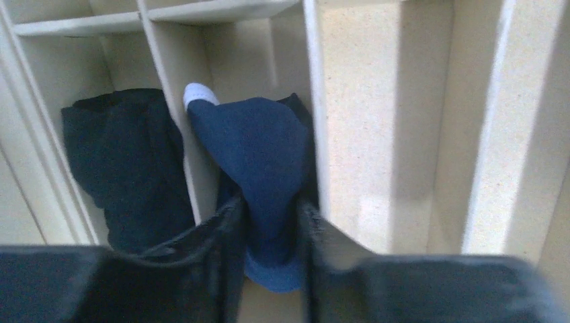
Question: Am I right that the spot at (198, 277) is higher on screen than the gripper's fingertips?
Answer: No

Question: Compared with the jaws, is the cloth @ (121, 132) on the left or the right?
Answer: Left

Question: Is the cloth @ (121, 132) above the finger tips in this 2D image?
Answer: Yes

